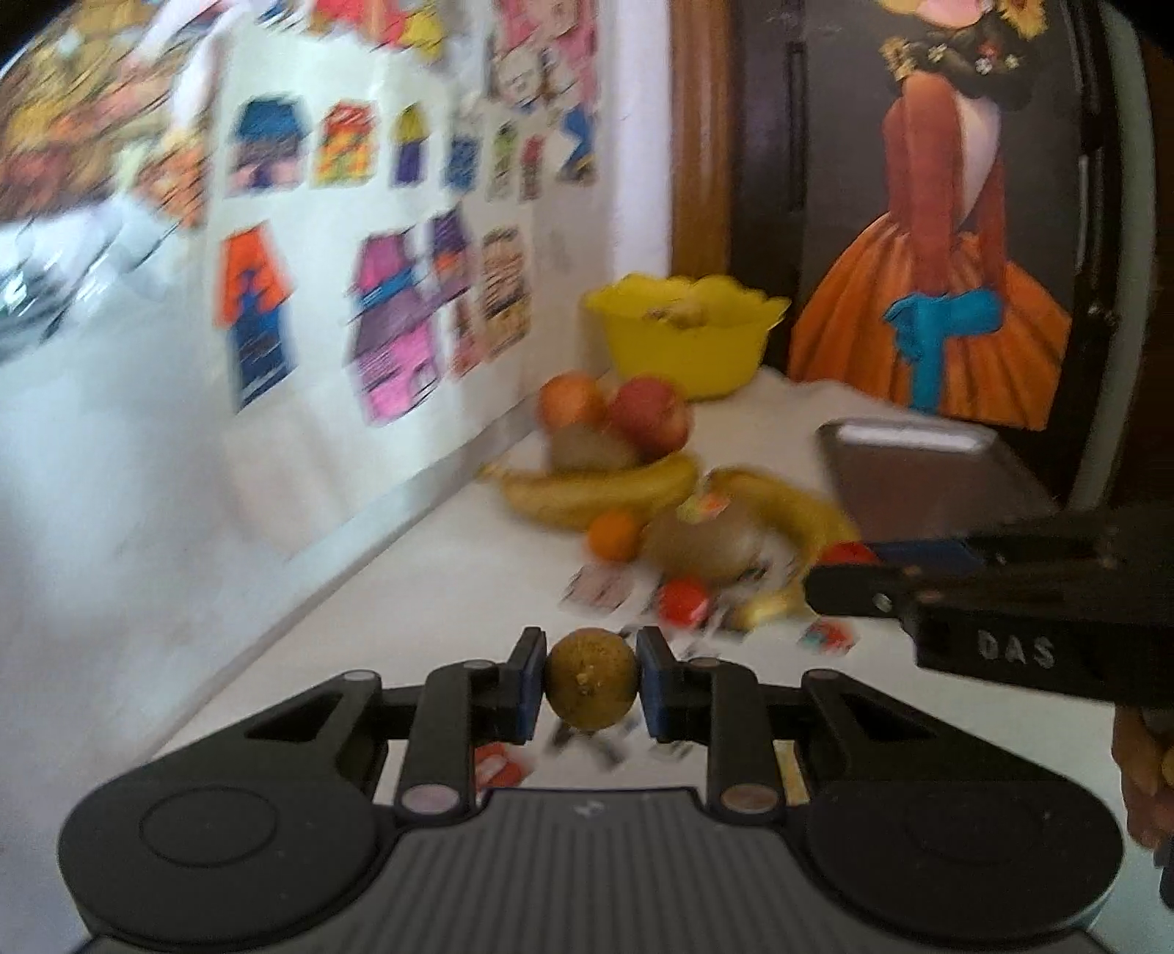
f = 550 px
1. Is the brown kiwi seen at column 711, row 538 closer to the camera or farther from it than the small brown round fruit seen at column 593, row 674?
Farther
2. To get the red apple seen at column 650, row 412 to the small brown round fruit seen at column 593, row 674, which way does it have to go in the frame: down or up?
Down
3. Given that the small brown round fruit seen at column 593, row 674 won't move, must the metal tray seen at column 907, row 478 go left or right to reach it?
Left
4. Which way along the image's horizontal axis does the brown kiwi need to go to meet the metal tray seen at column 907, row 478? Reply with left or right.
Right
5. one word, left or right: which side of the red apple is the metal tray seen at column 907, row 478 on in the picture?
Right
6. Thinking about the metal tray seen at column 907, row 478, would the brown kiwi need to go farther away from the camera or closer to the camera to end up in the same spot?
Farther
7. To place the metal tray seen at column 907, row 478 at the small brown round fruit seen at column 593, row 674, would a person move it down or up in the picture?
Down
